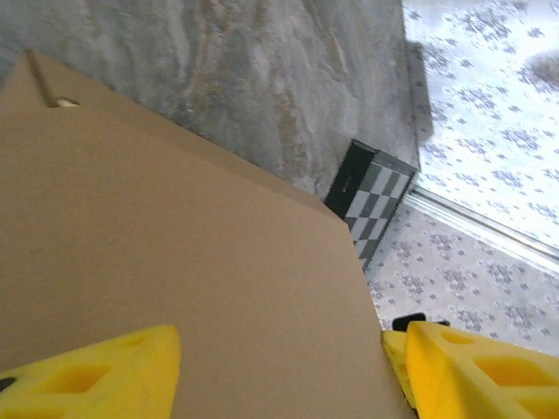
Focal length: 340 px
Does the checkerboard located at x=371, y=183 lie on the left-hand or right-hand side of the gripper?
Right.
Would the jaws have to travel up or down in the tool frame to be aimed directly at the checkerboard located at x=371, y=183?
Down.
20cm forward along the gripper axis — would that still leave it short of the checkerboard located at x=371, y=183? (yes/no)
Yes.
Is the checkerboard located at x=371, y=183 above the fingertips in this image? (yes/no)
Yes.
